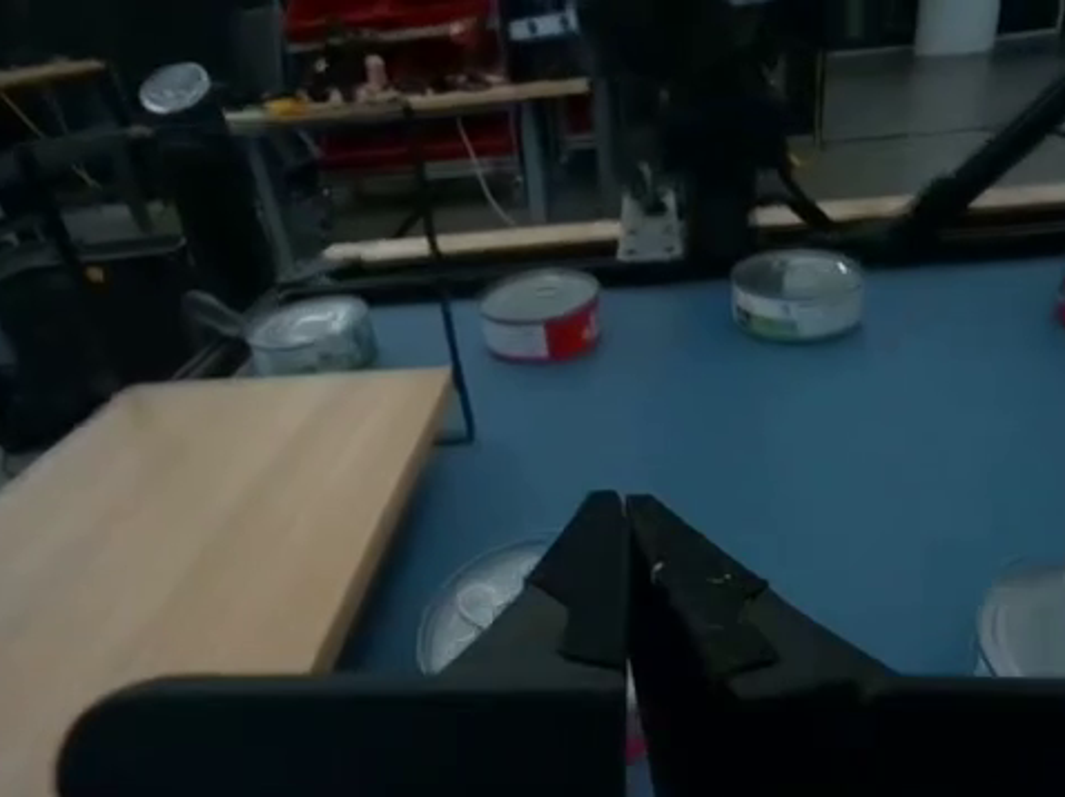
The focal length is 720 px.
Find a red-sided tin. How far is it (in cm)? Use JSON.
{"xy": [542, 303], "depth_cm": 47.4}
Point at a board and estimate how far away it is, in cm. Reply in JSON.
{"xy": [174, 548], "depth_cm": 28.1}
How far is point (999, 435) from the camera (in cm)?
35.3
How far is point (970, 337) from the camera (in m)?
0.438
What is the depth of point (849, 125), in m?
4.097
